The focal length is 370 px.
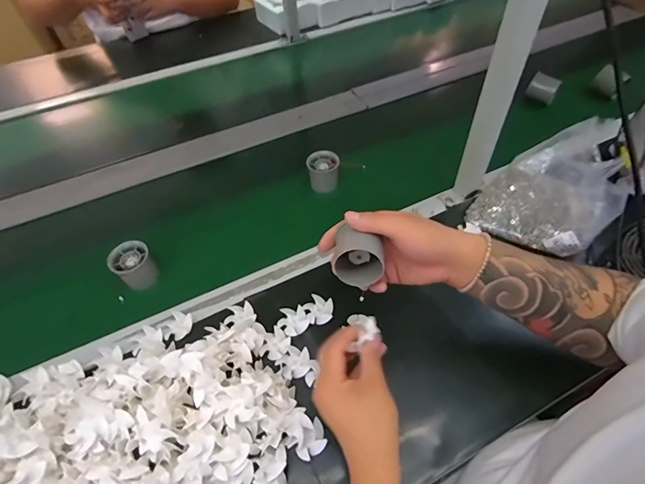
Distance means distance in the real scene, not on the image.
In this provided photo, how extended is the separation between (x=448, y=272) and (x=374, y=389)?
142 millimetres

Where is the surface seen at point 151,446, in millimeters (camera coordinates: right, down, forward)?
(-177, 211, 385)

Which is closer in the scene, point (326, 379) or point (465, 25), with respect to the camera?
point (326, 379)

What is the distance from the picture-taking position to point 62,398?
434 millimetres

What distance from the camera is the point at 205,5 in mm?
1123

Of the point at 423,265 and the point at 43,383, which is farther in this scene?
the point at 43,383

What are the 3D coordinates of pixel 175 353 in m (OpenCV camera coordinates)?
(-0.184, 0.140, 0.464)

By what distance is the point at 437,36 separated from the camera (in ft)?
4.167

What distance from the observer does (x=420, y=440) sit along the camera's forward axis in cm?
43.0

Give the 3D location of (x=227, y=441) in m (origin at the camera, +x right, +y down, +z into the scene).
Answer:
(-0.101, 0.211, 0.393)

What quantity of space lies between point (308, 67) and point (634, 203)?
0.920 m

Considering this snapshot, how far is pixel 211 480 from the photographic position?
39.1 cm

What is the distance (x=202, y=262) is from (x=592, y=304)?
61.2cm

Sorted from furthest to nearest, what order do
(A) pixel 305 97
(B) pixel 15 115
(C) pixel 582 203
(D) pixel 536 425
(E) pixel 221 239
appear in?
(A) pixel 305 97, (B) pixel 15 115, (E) pixel 221 239, (C) pixel 582 203, (D) pixel 536 425

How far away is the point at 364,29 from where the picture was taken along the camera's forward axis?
3.859 feet

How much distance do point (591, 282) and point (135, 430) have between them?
49.4cm

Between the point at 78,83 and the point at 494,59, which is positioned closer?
the point at 494,59

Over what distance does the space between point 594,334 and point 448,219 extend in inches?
11.82

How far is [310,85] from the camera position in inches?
45.66

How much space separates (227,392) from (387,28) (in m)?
1.208

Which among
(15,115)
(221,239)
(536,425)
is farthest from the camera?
(15,115)

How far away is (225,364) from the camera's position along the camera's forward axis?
0.458 metres

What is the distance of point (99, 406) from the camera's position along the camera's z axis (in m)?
0.412
